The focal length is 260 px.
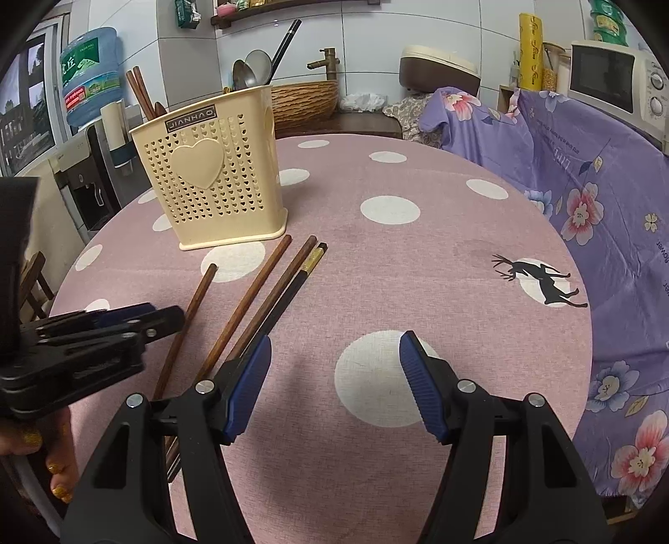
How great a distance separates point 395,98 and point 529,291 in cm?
102.7

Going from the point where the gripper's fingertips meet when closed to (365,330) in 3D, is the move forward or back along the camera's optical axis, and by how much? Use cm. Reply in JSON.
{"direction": "forward", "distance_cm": 4.7}

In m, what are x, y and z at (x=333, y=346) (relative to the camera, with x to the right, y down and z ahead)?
(-0.001, 0.052, 0.169)

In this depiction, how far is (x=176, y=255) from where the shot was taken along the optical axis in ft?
0.854

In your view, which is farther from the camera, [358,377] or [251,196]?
[251,196]

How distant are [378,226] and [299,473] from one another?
0.772ft

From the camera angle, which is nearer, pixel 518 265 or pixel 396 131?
pixel 518 265

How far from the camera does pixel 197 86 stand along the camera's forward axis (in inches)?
29.51

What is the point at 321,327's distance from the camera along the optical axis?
0.593ft

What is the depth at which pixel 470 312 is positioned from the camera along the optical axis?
17.8 centimetres

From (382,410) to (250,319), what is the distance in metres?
0.118

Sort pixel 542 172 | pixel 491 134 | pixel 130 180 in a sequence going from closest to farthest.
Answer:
pixel 491 134 → pixel 542 172 → pixel 130 180

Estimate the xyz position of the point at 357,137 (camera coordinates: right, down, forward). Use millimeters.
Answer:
(53, -319, 559)

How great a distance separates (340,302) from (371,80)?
1.061m

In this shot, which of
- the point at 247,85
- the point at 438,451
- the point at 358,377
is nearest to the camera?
the point at 438,451

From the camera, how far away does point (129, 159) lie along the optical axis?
599 millimetres

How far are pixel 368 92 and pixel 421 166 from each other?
754mm

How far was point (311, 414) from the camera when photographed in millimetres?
134

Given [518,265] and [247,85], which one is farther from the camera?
[518,265]

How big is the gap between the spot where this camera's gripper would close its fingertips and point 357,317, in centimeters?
5.8

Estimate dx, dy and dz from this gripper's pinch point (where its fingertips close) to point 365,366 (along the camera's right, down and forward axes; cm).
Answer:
(1.8, 2.5, 2.6)

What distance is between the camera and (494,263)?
215 mm

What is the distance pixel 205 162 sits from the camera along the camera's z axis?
19.8 centimetres

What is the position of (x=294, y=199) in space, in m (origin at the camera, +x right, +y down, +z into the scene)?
(-0.053, -0.093, 0.328)

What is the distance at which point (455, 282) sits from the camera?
8.00 inches

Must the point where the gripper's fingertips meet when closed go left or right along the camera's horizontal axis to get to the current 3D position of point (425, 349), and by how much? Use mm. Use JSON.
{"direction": "right", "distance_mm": 60}

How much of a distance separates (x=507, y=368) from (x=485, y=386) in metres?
0.024
